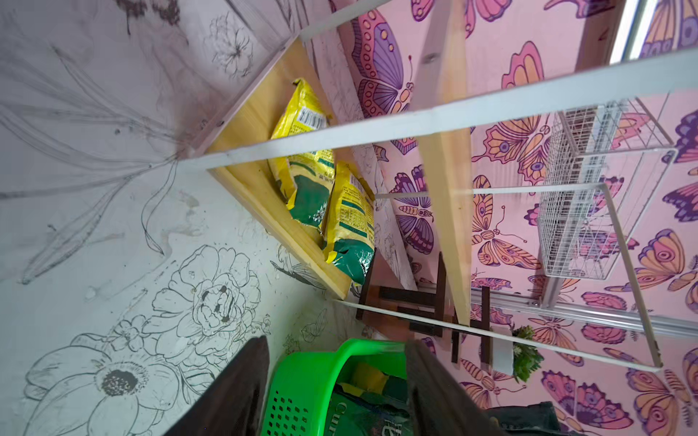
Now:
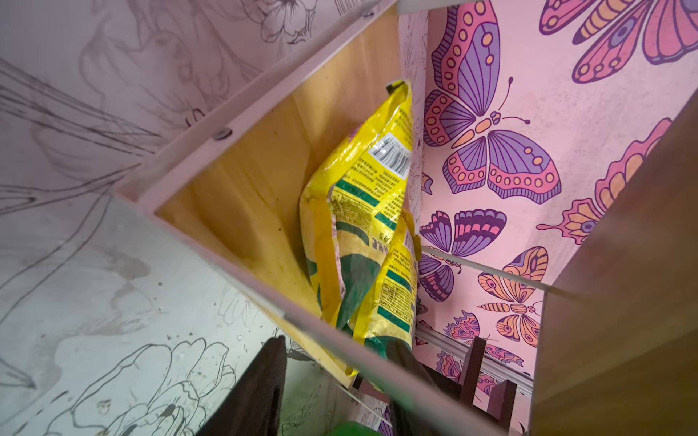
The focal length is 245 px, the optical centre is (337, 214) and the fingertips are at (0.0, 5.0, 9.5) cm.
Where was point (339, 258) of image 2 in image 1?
[293, 176]
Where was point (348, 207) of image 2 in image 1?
[296, 156]
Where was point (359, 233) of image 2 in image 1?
[306, 167]
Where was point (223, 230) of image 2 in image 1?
[231, 168]
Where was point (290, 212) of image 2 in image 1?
[263, 162]
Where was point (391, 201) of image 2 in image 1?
[324, 149]
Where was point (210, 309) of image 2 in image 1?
[233, 231]
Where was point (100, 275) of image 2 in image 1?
[179, 204]
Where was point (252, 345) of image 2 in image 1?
[264, 261]
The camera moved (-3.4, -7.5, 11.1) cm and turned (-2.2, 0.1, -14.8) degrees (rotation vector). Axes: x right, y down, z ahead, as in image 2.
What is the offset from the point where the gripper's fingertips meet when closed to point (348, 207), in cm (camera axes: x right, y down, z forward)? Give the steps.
In image 1: (296, 156)
Lens distortion: small, but non-square pixels can throw off triangulation
Estimated depth ≈ 13.9 cm
Right of the camera = (x - centre x) · depth / focal length = (348 - 337) · 13.9 / 245 = 0.6 cm
Down from the camera = (y - centre y) · depth / focal length = (207 - 214) · 13.9 / 245 = -0.4 cm
Offset = (right, down, depth) - fingertips = (0.6, -0.4, 13.9) - (0.0, 5.0, 9.5) = (0.6, -5.4, 4.4) cm
Between the fingers? no
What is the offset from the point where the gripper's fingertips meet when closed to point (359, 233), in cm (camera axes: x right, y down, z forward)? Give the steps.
In image 1: (306, 167)
Lens distortion: small
Without the rotation = (306, 167) rotated by (2.2, -0.1, 14.8) degrees = (320, 151)
Disparity in y = 151 - 233 = -82 px
Pixels from centre = 151 - 214 = -63 px
Depth = (focal length · move down - pixels from centre · move ahead) / disparity = (245 · (-7.5) - (-63) · 11.1) / (-82) = (-1837.5 - (-699.3)) / (-82) = -1138.2 / (-82) = 13.9 cm
Right of the camera = (x - centre x) · depth / focal length = (359 - 337) · 13.9 / 245 = 1.2 cm
Down from the camera = (y - centre y) · depth / focal length = (233 - 214) · 13.9 / 245 = 1.1 cm
Offset = (right, down, depth) - fingertips = (1.2, 1.1, 13.9) - (0.0, 5.0, 9.5) = (1.2, -3.9, 4.4) cm
Between the fingers? no
